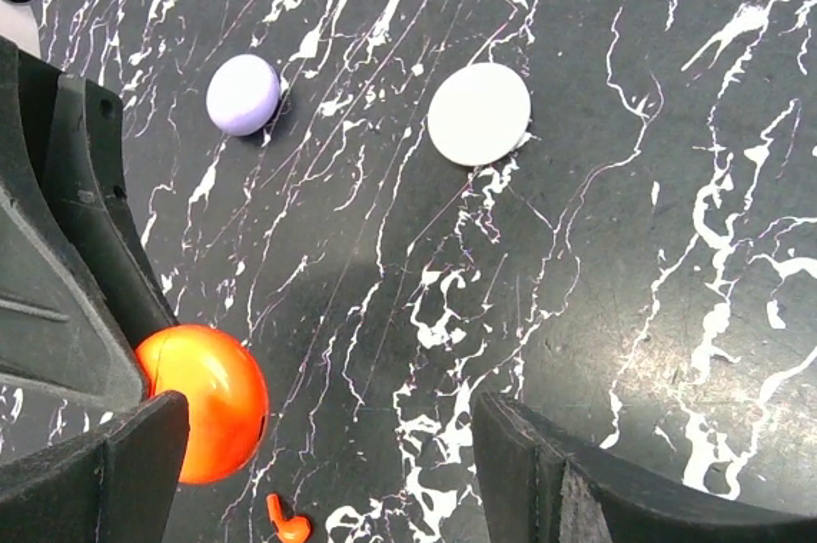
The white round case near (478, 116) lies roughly 18.2 centimetres from the fingertips.
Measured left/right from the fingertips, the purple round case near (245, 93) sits 5.6 centimetres left.
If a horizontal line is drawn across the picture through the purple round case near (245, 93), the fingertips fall below it.
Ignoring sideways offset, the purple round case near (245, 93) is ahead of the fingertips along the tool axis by 24.5 centimetres.
